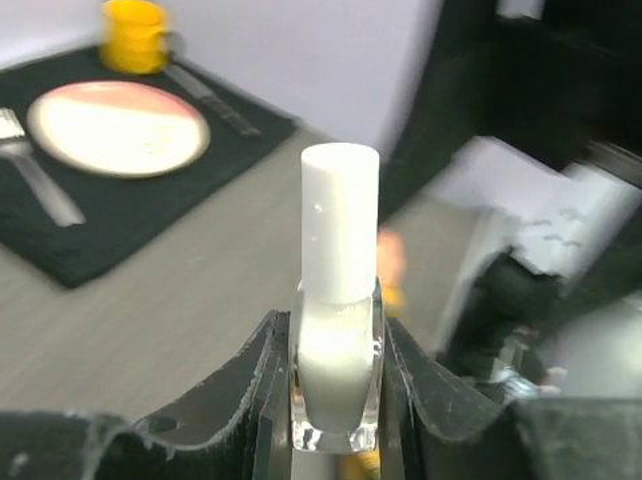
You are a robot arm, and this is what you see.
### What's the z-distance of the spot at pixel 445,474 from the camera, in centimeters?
4.7cm from the camera.

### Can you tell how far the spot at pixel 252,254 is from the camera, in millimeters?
I'd estimate 641mm.

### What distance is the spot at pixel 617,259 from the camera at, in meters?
0.139m or so.

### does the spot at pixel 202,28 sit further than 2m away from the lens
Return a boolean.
false

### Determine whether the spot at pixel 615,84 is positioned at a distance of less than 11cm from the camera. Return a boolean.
false

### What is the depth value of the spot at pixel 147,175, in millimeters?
670mm or so.

